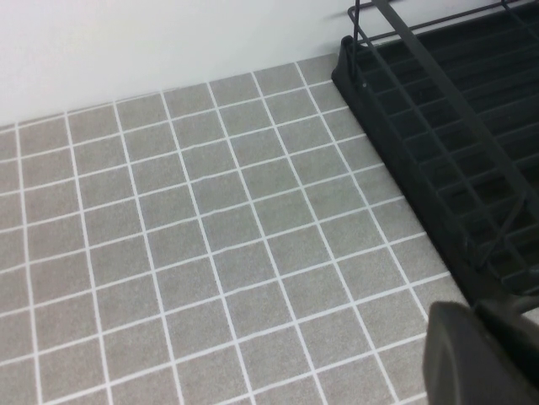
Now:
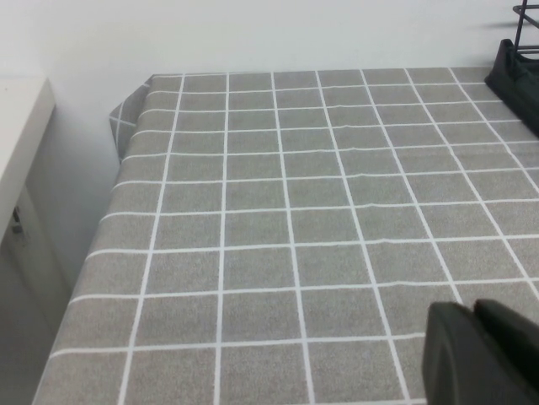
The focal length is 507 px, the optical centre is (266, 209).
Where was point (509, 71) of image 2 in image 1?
[351, 77]
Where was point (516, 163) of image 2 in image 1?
[362, 200]
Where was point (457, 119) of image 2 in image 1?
[308, 145]
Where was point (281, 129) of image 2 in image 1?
[139, 195]
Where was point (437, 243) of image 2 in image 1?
[299, 325]
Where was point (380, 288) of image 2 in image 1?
[255, 396]
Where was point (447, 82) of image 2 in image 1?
[296, 87]
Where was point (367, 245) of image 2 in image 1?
[240, 344]
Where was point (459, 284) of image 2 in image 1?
[320, 372]
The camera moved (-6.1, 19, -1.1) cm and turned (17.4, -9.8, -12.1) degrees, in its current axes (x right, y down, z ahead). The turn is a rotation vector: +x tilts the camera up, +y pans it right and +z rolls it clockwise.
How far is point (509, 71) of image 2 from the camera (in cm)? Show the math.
In image 1: (351, 77)
Lens distortion: small
Without the rotation = (351, 77) rotated by (-17.4, 9.8, 12.1) degrees = (451, 261)
Parallax in y = 261 - 71 = 190 px
Pixels from centre = 261 - 209 = 52 px
Depth = (focal length × move down - pixels from centre × move ahead) / parallax = (507 × 19 - 52 × (-1.1)) / 190 = (9633 - (-57.2)) / 190 = 9690.2 / 190 = 51.0 cm
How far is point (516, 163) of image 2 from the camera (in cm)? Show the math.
In image 1: (362, 200)
Lens distortion: small
Without the rotation = (362, 200) rotated by (-17.4, 9.8, 12.1) degrees = (445, 394)
Parallax in y = 394 - 163 = 231 px
Pixels from centre = 394 - 209 = 185 px
Depth = (focal length × move down - pixels from centre × move ahead) / parallax = (507 × 19 - 185 × (-1.1)) / 231 = (9633 - (-203.5)) / 231 = 9836.5 / 231 = 42.6 cm
